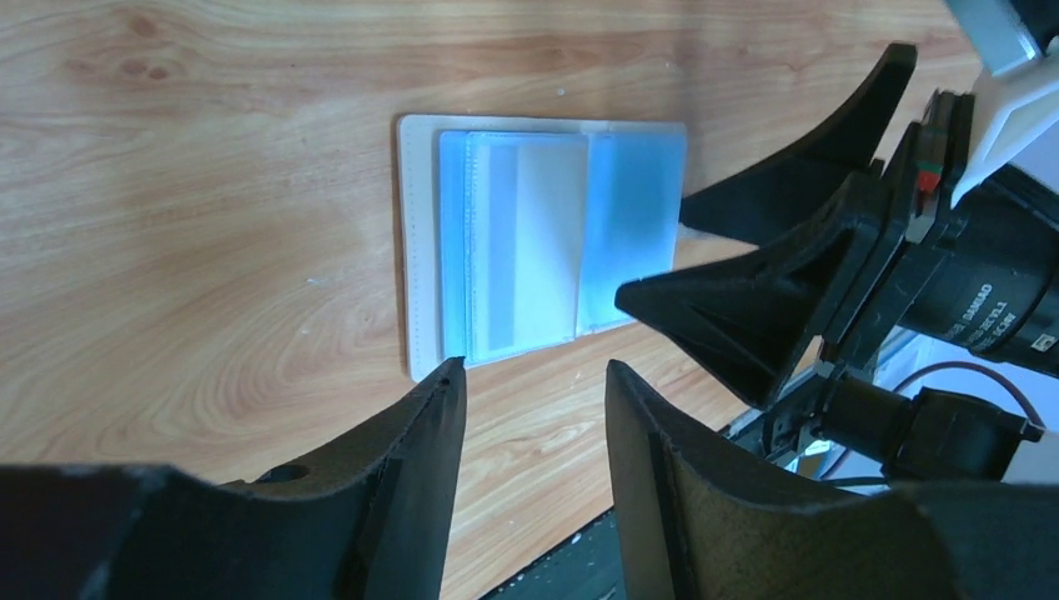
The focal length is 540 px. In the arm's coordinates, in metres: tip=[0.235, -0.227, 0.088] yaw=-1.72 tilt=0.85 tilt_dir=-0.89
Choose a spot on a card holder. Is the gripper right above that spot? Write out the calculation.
Card holder: pixel (561, 200)
Where the gripper would land: (408, 298)
Gap right in the image ~ 0.070 m
Gap up in the image ~ 0.034 m
Image right, in the arm's axes = (cos(yaw), sin(yaw)) = (cos(-1.72), sin(-1.72)) = (-0.149, -0.989)
Image up, in the arm's axes = (-sin(yaw), cos(yaw)) = (0.989, -0.149)
Move = gap right * image right + gap up * image up = 0.070 * (-0.149, -0.989) + 0.034 * (0.989, -0.149) = (0.023, -0.074) m
Target = tip + move = (0.235, -0.227) + (0.023, -0.074) = (0.258, -0.301) m
Distance to move = sqrt(0.023**2 + (-0.074)**2) = 0.077 m
Lined up (within 0.02 m)? 0.077 >= 0.02, so no
